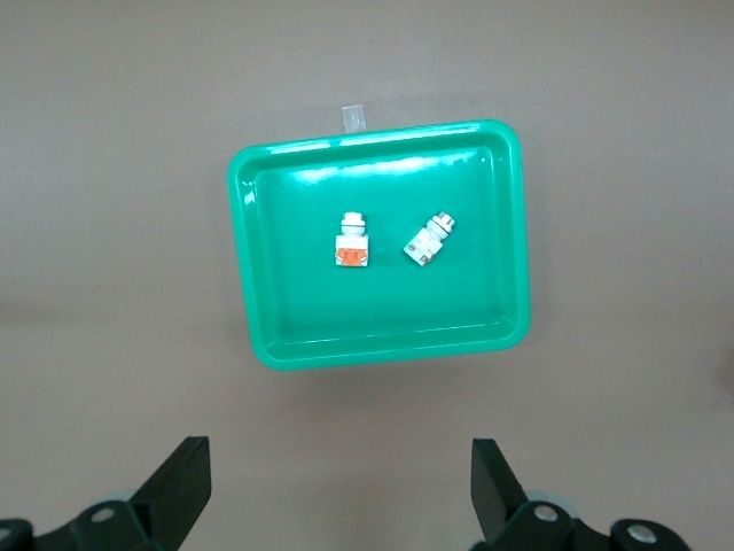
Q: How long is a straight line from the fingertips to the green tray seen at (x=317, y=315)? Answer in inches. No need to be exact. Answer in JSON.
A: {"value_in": 16}
